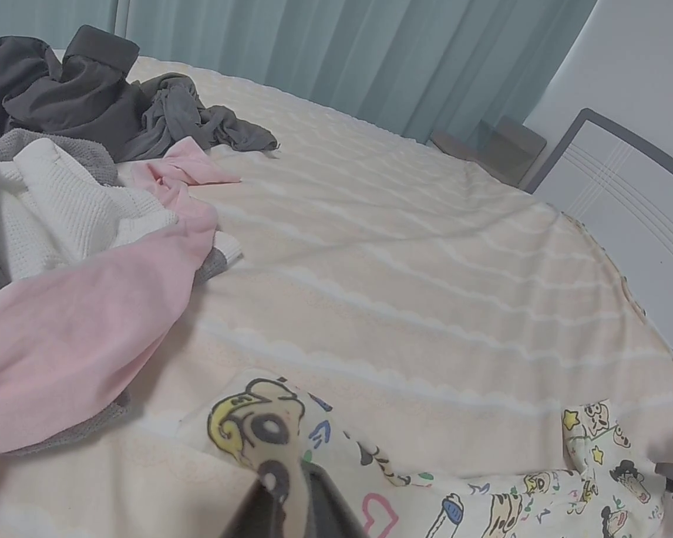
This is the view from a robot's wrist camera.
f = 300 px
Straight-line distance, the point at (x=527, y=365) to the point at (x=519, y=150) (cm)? 114.3 centimeters
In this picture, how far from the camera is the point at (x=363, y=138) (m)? 0.768 meters
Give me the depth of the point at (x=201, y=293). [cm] 21.0 centimeters
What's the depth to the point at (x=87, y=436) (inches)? 4.3 inches
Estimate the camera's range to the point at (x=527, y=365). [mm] 317 millimeters
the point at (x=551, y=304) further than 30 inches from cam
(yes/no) no
